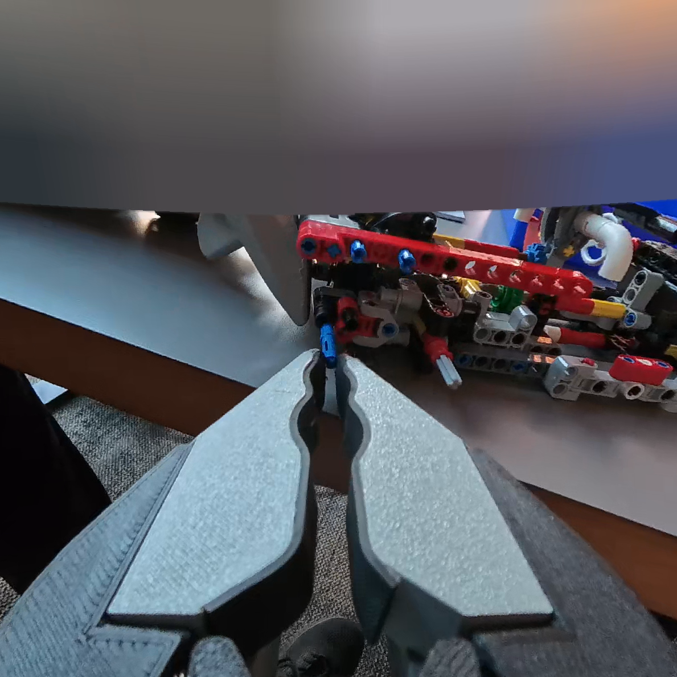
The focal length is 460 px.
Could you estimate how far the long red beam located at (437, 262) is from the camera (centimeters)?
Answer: 16.0cm, roughly.
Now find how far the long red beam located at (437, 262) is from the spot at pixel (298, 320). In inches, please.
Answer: approx 2.1in
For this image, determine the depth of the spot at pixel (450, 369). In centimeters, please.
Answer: Somewhere near 15.6cm.
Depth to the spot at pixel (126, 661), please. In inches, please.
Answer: It's 2.1in away.
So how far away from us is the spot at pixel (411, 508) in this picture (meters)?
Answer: I'd estimate 0.078m.
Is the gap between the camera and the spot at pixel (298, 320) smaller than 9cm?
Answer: No.
